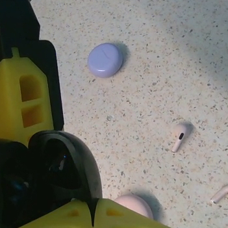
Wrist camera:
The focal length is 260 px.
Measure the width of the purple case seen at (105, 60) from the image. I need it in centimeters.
4.8
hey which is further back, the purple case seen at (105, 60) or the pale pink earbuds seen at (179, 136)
purple case
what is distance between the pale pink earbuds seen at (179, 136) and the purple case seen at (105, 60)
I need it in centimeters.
13.9
